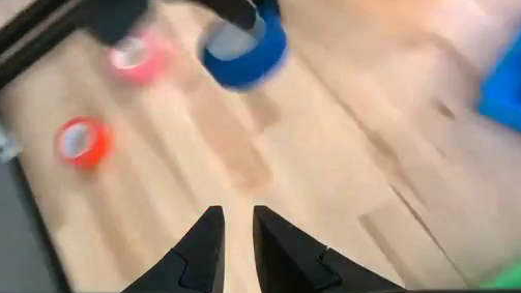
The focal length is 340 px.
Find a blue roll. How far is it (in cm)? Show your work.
Pixel: (238, 71)
Endpoints: (205, 68), (285, 37)
Size in the image = √((285 - 205)² + (68 - 37)²) = 86 px
Actual size ≈ 5.3 cm
Distance = focal length · actual size / size in the image = 340 · 5.3 / 86 = 21.0 cm
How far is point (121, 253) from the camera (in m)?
0.390
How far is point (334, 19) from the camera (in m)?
0.371
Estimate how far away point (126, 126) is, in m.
0.421
